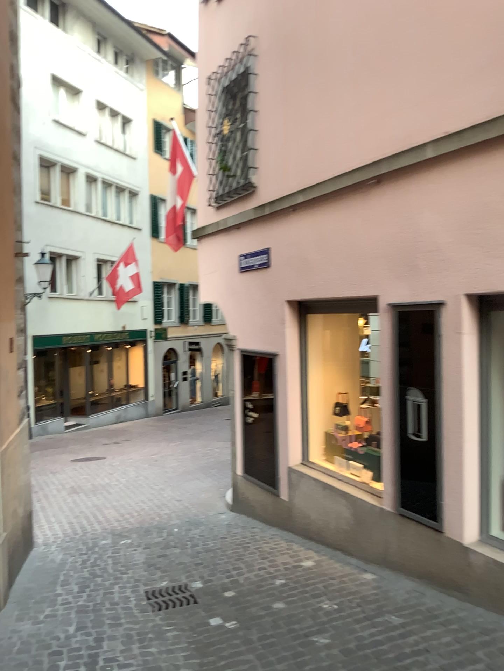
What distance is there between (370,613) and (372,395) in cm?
167

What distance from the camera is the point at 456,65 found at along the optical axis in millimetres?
3791

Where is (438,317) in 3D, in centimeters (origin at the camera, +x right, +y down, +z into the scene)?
(131, -12, 396)

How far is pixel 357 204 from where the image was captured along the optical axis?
475cm

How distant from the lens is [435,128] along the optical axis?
396 centimetres

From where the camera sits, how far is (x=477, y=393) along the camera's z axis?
12.7 feet

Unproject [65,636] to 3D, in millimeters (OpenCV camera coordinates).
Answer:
(-1247, 2022, 3717)

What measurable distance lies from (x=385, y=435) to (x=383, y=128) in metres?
2.45

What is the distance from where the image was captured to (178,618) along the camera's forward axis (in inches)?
156

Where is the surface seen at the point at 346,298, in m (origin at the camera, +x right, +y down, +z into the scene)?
(0.82, -0.31, 4.93)

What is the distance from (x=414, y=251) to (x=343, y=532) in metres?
2.56

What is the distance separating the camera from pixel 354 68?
4.73 metres

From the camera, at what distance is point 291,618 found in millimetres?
3832

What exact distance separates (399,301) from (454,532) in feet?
5.69

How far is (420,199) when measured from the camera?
4117mm

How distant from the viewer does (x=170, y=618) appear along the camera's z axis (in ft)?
13.1
